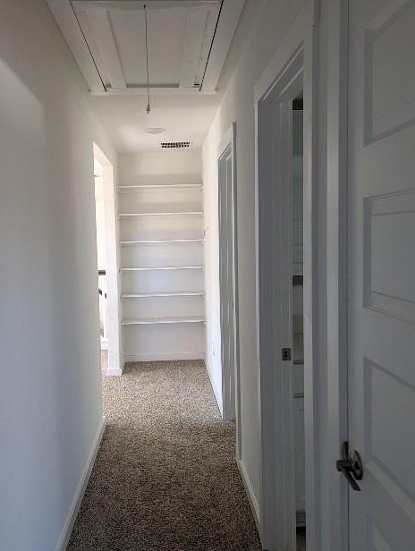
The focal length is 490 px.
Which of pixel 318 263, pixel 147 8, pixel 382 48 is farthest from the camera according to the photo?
pixel 147 8

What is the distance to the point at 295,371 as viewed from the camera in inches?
98.5

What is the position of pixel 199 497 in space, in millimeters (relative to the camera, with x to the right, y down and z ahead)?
(-45, 1293, 2886)

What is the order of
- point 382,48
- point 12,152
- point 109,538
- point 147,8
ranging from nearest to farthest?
point 382,48, point 12,152, point 147,8, point 109,538

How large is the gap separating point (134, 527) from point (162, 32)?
2513 millimetres

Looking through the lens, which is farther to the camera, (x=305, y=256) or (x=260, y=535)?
(x=260, y=535)

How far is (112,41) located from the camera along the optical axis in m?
2.45

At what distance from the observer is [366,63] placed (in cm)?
113

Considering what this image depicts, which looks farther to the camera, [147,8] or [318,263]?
[147,8]

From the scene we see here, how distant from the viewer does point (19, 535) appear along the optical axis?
172 cm

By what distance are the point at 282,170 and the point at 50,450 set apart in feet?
5.31

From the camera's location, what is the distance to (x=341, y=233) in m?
1.27

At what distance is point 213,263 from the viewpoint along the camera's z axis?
475 cm

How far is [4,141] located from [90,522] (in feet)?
6.66

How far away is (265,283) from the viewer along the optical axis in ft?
7.41

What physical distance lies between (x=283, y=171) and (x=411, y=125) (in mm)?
1255

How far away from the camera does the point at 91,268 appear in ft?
11.6

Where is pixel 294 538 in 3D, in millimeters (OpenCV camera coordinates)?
(412, 1241, 2355)

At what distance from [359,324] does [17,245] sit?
4.01 ft

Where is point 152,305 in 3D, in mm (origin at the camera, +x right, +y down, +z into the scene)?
(-680, 369, 6091)

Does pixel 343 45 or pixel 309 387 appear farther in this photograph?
pixel 309 387

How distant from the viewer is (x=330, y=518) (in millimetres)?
1413

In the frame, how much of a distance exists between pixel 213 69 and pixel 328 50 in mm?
1748
